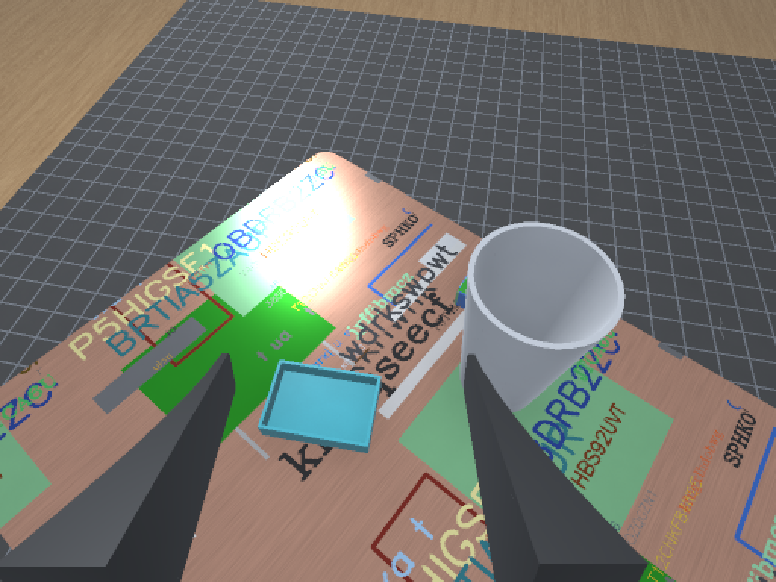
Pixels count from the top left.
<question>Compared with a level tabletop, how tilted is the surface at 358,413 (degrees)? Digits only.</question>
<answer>0</answer>
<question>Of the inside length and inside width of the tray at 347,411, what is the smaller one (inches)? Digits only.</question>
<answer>1.7</answer>
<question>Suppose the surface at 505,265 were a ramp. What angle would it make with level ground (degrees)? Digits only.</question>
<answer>84</answer>
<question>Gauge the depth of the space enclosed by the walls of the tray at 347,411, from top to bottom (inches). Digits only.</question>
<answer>0.5</answer>
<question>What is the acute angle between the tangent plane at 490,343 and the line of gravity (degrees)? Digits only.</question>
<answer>6</answer>
